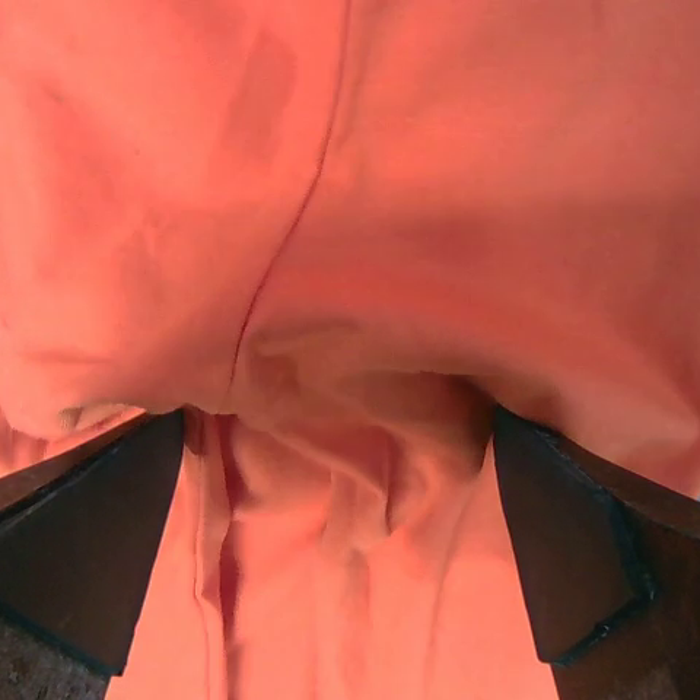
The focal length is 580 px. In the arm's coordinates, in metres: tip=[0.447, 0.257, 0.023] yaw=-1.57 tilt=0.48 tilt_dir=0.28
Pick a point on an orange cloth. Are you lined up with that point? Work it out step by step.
Orange cloth: pixel (333, 225)
Spot straight below the gripper: (335, 418)
Gap right in the image ≈ 0.001 m
Gap up in the image ≈ 0.049 m
Image right, in the arm's axes = (cos(yaw), sin(yaw)) = (cos(-1.57), sin(-1.57)) = (0.001, -1.000)
Image up, in the arm's axes = (-sin(yaw), cos(yaw)) = (1.000, 0.001)
Move = gap right × image right + gap up × image up = 0.001 × (0.001, -1.000) + 0.049 × (1.000, 0.001) = (0.049, -0.001) m
Target = tip + move = (0.447, 0.257) + (0.049, -0.001) = (0.496, 0.256) m
Distance to move = √(0.049² + (-0.001)²) = 0.049 m
Lined up (within 0.02 m)? 0.049 ≥ 0.02, so no
